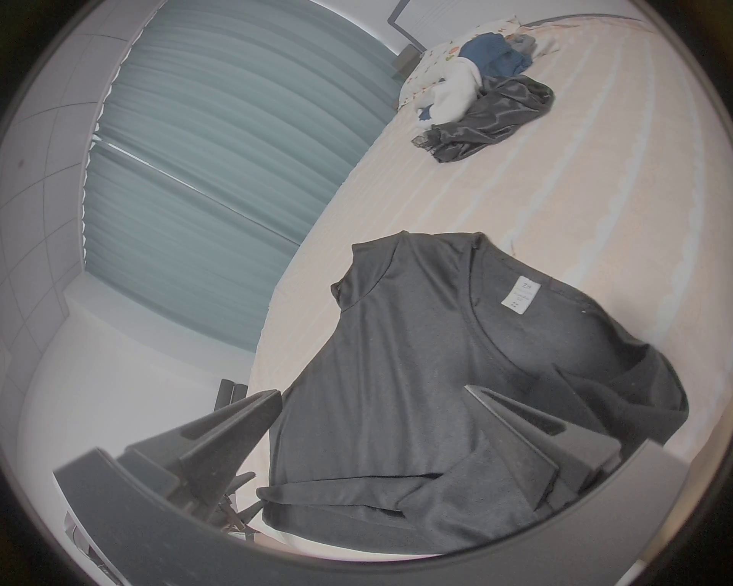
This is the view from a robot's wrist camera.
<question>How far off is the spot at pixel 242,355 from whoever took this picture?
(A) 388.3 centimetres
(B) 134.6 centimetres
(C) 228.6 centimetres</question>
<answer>(C)</answer>
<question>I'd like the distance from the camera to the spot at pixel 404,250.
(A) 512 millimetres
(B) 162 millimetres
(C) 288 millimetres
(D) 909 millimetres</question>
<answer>(C)</answer>
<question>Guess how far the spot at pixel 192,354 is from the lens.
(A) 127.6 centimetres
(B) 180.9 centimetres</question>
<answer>(B)</answer>
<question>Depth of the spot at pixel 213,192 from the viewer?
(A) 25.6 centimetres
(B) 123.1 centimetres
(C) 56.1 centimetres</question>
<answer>(B)</answer>
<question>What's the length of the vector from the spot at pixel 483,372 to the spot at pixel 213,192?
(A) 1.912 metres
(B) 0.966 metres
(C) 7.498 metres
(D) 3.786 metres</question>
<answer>(A)</answer>
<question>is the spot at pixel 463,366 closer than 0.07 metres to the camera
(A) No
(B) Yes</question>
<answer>(A)</answer>
